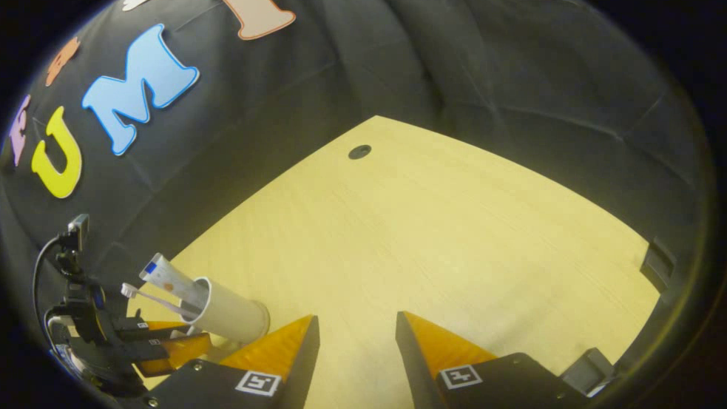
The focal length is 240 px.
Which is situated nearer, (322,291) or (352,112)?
(322,291)

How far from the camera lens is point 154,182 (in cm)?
48.4

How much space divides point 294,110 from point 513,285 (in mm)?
610

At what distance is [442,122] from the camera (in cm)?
68.6

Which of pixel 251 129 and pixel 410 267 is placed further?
pixel 251 129

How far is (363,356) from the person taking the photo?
19.6cm

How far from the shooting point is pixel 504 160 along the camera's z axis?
34.3cm

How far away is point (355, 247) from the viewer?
324 mm

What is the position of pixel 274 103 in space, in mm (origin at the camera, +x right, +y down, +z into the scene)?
(-210, -292, 530)

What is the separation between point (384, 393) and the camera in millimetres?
155

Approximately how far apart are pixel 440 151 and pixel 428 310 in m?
0.315

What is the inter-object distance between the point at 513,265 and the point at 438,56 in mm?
551

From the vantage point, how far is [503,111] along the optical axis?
1.476 feet

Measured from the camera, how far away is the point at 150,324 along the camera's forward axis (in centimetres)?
18.9

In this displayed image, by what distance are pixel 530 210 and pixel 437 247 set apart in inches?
5.43

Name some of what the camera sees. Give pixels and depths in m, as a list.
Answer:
- cup (231, 311): 0.231 m

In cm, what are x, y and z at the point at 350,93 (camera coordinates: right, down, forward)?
(-2.7, -34.9, 61.0)

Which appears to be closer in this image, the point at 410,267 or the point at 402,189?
the point at 410,267
